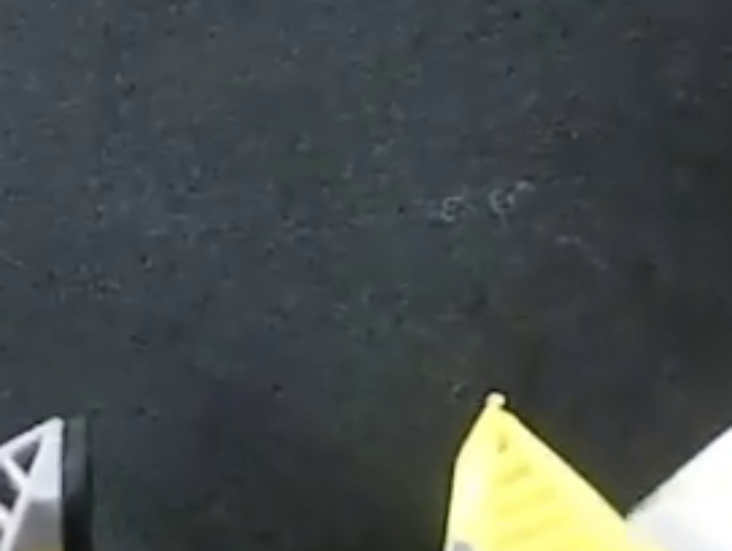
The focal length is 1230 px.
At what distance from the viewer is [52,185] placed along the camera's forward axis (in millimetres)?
178

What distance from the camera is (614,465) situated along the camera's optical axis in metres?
0.14

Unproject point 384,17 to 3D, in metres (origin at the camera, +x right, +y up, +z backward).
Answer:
(0.003, 0.037, -0.177)

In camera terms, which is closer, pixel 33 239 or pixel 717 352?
pixel 717 352

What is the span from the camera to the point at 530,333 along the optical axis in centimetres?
15.1

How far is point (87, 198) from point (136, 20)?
32 mm

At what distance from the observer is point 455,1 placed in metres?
0.17

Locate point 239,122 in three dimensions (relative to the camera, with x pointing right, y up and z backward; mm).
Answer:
(-18, 22, -175)

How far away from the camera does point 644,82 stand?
0.533ft

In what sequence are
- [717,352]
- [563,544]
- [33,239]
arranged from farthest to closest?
[33,239]
[717,352]
[563,544]

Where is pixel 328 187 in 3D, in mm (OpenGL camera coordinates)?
(-5, 12, -167)

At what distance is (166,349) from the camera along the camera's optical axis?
0.16m

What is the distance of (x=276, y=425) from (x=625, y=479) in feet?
0.13

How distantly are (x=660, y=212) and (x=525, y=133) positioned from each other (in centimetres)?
2.0

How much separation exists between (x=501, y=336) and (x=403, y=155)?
29mm

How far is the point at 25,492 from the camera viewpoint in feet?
0.37

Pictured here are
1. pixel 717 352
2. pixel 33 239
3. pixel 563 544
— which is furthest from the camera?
pixel 33 239

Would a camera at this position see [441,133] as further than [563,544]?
Yes

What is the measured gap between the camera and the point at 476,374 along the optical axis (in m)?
0.15

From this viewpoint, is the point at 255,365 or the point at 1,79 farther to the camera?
the point at 1,79

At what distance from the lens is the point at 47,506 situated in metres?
0.11

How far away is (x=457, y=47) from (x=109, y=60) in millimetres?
54
